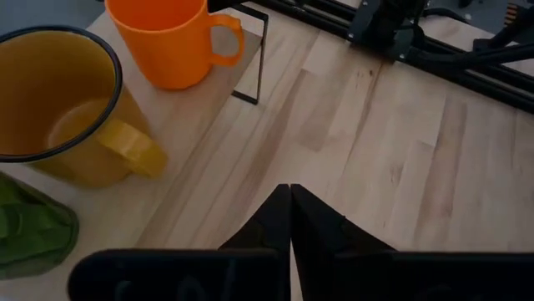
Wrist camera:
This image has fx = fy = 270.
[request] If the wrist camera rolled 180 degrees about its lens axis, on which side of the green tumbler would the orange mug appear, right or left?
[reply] left
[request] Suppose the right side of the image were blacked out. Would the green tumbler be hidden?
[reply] no
